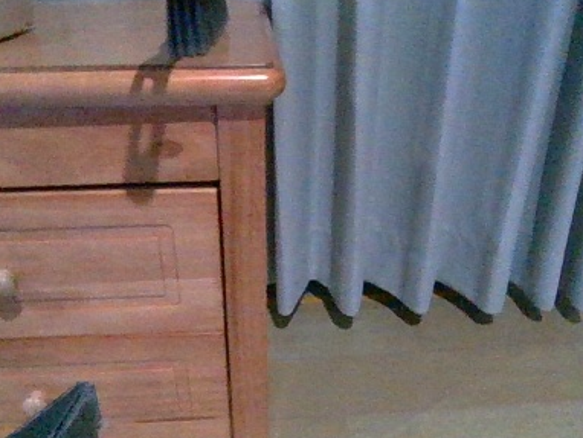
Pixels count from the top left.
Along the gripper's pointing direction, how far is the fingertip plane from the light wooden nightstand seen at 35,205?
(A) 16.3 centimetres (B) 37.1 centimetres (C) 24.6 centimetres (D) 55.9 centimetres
B
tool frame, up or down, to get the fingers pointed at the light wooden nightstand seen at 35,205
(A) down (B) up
A
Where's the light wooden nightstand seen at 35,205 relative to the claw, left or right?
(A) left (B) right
A
